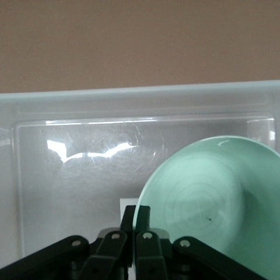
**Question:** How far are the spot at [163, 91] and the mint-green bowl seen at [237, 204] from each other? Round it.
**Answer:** 5 in

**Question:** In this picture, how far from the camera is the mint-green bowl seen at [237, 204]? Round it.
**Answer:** 8 in

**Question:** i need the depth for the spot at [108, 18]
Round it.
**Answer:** 10 in

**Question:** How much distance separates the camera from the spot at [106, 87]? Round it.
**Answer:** 10 in

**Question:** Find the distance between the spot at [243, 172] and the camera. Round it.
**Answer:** 7 in

